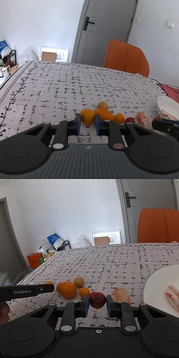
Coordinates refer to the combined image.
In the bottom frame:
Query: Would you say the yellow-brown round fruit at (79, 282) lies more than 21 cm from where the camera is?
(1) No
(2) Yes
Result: 2
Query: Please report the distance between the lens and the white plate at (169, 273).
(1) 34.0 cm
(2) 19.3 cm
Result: 2
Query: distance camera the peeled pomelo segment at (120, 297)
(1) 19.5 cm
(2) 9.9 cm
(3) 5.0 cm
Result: 1
